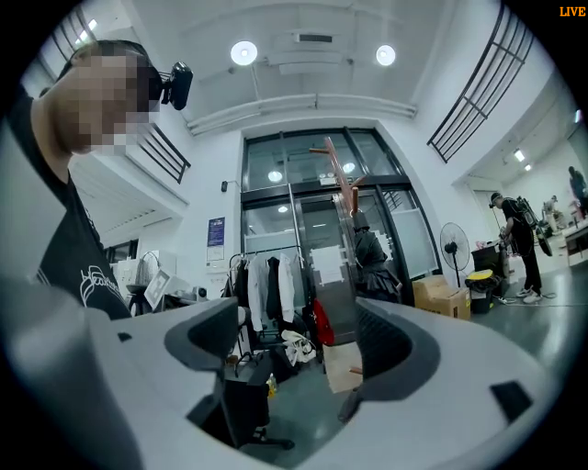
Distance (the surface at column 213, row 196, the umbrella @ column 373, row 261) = 2.5m
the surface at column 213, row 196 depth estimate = 2.1m
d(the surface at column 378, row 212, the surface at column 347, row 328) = 2.0m
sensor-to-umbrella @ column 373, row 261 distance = 0.3m
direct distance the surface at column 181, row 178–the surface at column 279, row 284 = 2.7m
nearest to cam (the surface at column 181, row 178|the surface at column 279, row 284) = the surface at column 279, row 284
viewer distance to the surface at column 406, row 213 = 2.2m
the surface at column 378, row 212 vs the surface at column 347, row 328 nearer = the surface at column 347, row 328
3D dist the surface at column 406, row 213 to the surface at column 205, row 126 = 4.7m
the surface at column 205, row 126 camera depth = 2.4m
